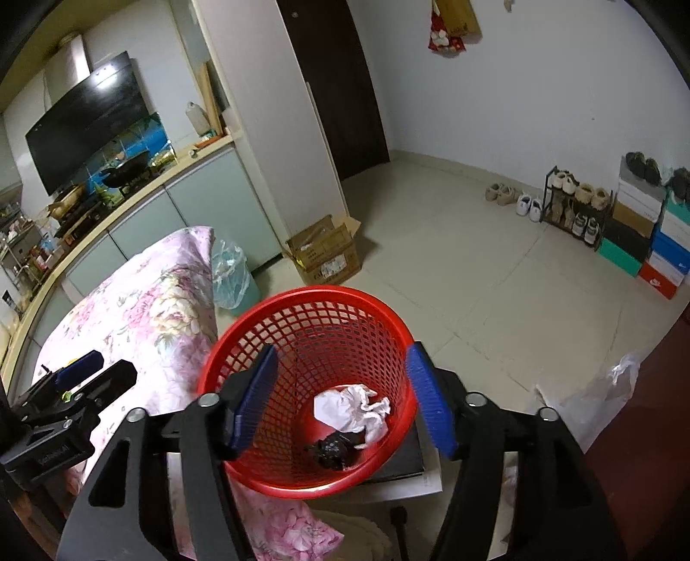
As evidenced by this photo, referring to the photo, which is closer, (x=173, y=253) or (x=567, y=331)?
(x=173, y=253)

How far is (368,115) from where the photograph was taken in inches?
76.90

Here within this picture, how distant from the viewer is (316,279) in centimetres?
117.0

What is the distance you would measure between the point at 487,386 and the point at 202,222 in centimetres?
139.3

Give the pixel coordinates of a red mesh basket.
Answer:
[242, 345]

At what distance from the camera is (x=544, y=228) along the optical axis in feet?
3.759

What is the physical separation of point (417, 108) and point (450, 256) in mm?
1324

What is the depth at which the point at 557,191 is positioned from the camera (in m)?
1.003

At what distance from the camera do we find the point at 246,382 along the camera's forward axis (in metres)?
0.085

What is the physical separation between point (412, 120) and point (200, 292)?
2.118 m

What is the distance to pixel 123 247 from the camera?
947mm

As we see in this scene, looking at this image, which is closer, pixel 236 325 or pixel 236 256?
pixel 236 325

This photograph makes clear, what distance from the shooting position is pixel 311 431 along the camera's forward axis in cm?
32.6

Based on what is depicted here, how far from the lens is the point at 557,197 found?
41.05 inches

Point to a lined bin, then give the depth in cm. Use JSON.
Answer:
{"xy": [231, 276], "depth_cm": 111.3}

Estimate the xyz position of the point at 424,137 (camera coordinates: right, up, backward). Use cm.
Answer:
(66.0, 117.9, -184.6)

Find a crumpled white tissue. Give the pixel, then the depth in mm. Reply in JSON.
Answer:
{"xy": [349, 410], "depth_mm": 304}

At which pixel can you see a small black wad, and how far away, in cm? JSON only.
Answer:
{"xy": [332, 451], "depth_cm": 27.3}

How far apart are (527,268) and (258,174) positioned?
1.264 m

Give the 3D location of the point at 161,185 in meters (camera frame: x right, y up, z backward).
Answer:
(-0.833, 0.448, -0.947)

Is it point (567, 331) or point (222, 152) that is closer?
point (567, 331)

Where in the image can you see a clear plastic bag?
(604, 397)
